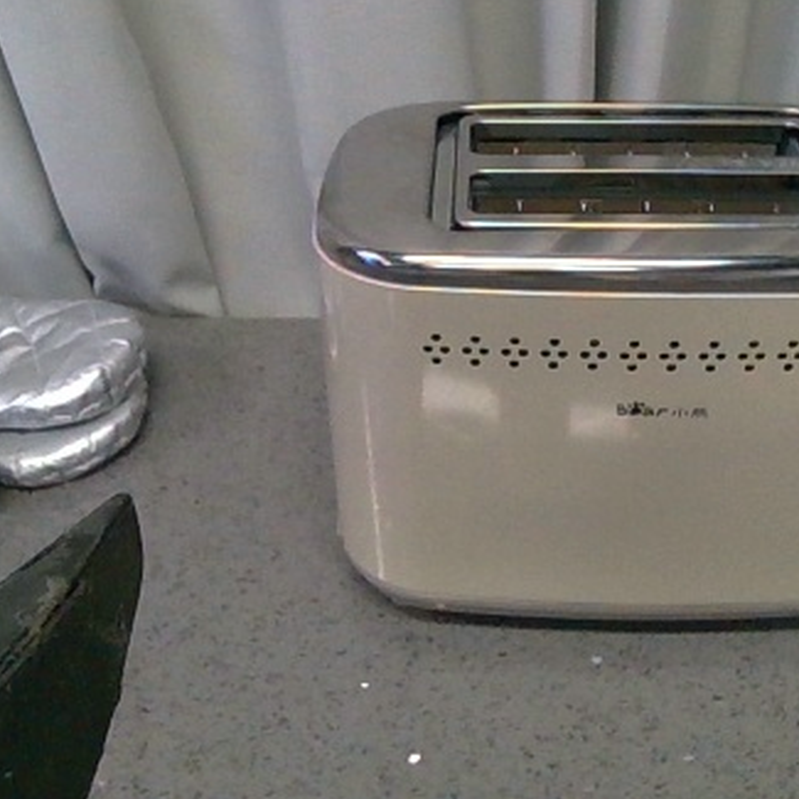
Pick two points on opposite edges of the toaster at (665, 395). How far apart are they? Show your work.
True size ≈ 21.5 cm
Edge pixels: (665, 106), (665, 618)
Apparent size = 618 - 106 = 512 px
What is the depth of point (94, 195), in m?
0.561
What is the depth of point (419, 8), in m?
0.513
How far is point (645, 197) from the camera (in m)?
0.365
